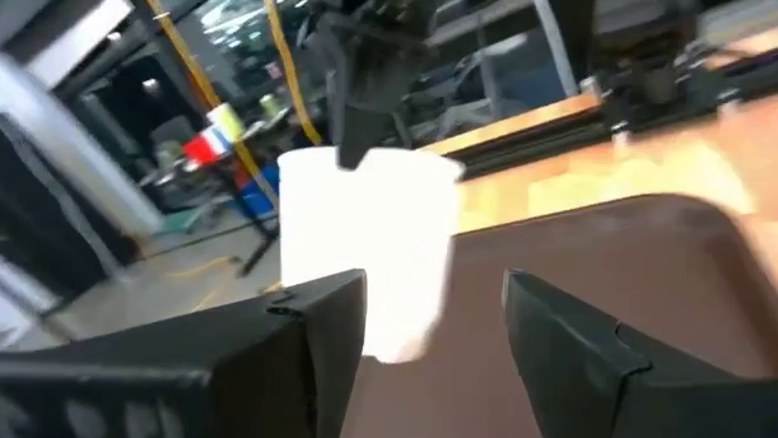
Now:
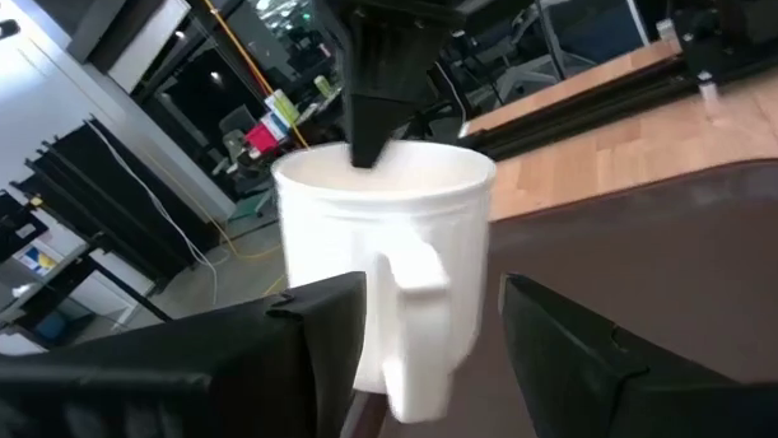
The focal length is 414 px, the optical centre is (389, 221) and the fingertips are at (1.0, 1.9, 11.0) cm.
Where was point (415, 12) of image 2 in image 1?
[400, 44]
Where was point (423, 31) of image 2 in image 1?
[403, 61]
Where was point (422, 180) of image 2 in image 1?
[399, 180]
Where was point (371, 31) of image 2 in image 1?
[363, 56]
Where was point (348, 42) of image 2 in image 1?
[344, 63]
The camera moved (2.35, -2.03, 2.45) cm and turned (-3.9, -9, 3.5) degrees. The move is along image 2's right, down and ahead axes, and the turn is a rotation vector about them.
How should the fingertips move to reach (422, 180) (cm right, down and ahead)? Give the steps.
Match in image 1: (399, 180)
Lens distortion: small
With the camera's turn undone = (399, 180) rotated by (3.9, 9, -3.5) degrees = (462, 148)
Shift in x = 462 − 422 = 40 px
Pixels from centre = 462 − 389 = 73 px
Depth = (focal length × move right − pixels from centre × move ahead) ÷ shift = (414 × 2.35 − 73 × 2.45) ÷ 40 = (972.9 − 178.85) ÷ 40 = 794.05 ÷ 40 = 19.9 cm
Right of the camera = (x − centre x) × depth ÷ focal length = (422 − 389) × 19.9 ÷ 414 = 1.6 cm
Down from the camera = (y − centre y) × depth ÷ focal length = (180 − 221) × 19.9 ÷ 414 = -2.0 cm
Offset = (right, down, depth) − fingertips = (1.6, -2.0, 19.9) − (1.0, 1.9, 11.0) = (0.6, -3.9, 8.9) cm
Between the fingers? no
